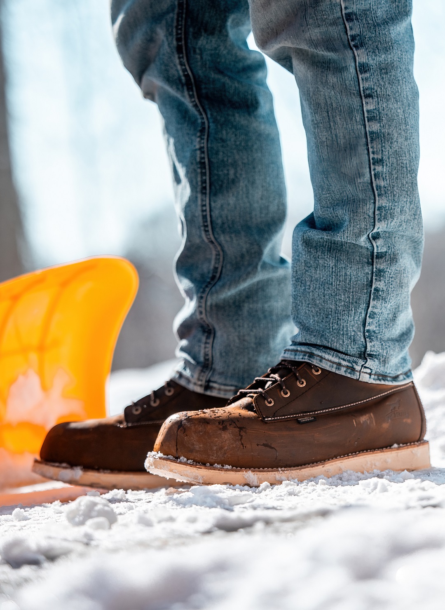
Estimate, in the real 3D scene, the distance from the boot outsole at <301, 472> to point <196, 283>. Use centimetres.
approx. 29.9 cm

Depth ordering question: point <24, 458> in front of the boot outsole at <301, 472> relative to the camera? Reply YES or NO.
NO

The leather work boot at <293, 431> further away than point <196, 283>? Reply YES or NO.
NO

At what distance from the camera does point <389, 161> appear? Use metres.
approx. 0.729 m

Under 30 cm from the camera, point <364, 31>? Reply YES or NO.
NO

